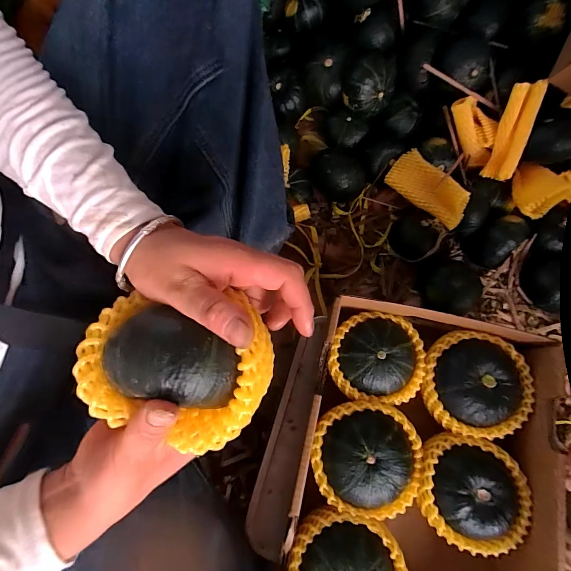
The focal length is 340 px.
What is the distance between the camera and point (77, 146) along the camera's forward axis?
0.23 meters

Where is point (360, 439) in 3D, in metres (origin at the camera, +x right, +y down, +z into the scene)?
(0.081, 0.167, 0.363)

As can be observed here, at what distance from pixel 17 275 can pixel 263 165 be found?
28.0cm

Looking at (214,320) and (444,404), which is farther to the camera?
(444,404)

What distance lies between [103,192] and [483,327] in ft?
1.32

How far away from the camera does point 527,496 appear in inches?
13.92

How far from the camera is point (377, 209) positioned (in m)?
0.60

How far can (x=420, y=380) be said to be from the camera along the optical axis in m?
0.39

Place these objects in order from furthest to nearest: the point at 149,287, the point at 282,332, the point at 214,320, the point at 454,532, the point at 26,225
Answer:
the point at 282,332, the point at 454,532, the point at 26,225, the point at 149,287, the point at 214,320

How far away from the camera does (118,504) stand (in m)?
0.22

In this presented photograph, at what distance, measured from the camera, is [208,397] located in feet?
0.66

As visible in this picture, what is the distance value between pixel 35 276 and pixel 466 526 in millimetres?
473

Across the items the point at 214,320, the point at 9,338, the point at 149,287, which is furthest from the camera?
the point at 9,338

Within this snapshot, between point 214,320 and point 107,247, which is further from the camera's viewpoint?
point 107,247

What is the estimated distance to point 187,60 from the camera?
299 mm

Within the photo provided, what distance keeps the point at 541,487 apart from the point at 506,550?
7.4 cm

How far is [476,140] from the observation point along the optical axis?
0.55 m

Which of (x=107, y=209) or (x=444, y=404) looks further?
(x=444, y=404)

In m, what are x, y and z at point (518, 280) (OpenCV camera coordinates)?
(0.389, -0.008, 0.560)

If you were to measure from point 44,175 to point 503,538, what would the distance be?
1.726ft

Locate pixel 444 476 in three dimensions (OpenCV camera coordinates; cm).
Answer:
(17.0, 20.4, 35.8)

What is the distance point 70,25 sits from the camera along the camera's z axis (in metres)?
0.28

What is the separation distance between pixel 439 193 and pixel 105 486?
536 millimetres
